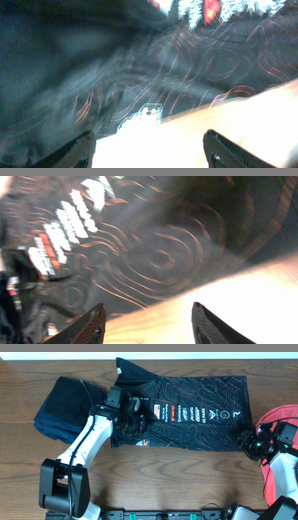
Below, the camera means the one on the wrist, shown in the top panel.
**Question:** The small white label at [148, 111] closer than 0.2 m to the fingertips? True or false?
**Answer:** true

